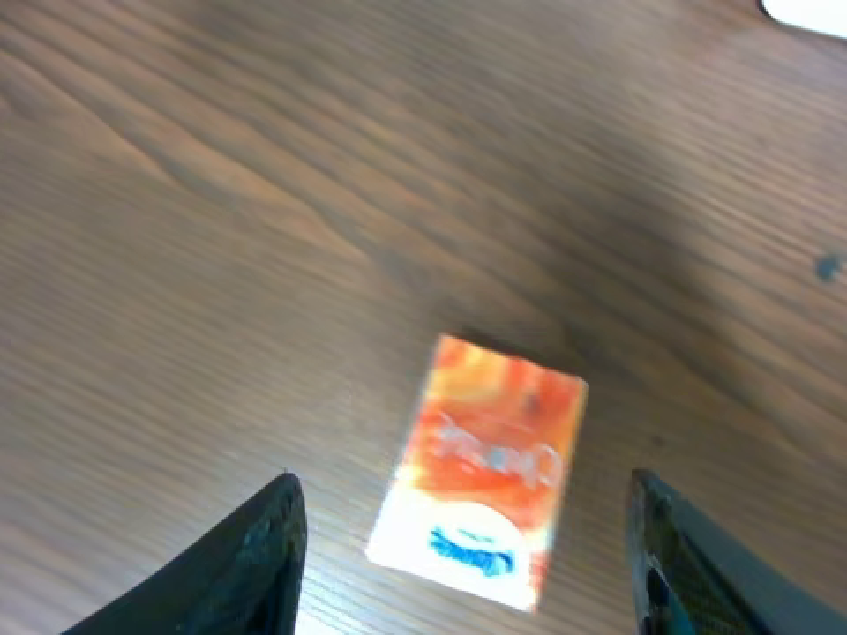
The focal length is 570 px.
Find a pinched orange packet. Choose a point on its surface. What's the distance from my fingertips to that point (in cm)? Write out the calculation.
Where the fingertips would meet: pixel (455, 525), depth ~ 9.5 cm
Pinched orange packet: pixel (464, 531), depth ~ 17.3 cm
Ahead = object depth - fingertip depth = 17.3 - 9.5 = 7.8 cm
Right of the fingertips ~ 0.3 cm
Down from the fingertips ~ 3.1 cm
Straight-line distance = sqrt(ahead**2 + right**2 + down**2) = sqrt(7.8**2 + 0.3**2 + 3.1**2) = 8.4 cm
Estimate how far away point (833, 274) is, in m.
0.243
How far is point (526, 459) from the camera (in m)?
0.180
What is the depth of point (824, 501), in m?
0.214
